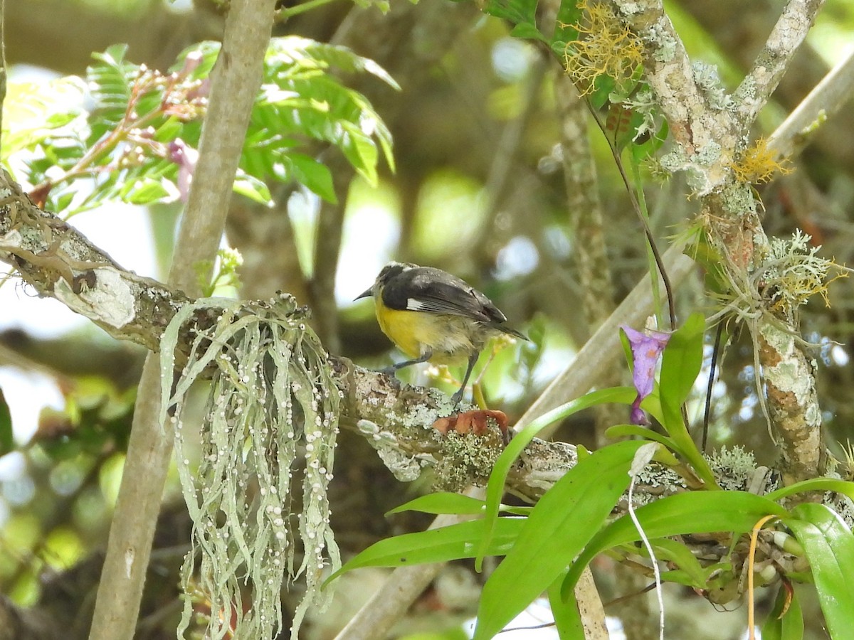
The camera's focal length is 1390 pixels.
The camera sees the purple flower at (644, 365) at a depth of 79.2 centimetres.
The pale green lichen at (794, 272) is at a depth of 80.5 centimetres.
In this photo, of the surface at (30, 111) and the surface at (661, 62), the one closer to the camera is the surface at (661, 62).
The estimated depth of the green leaf at (677, 521) from the camera is 76.2 centimetres.
From where the picture was taken, the surface at (132, 311) is about 82.6 centimetres away.
Along the camera's viewing axis, the surface at (465, 450) is 86.3 centimetres out.
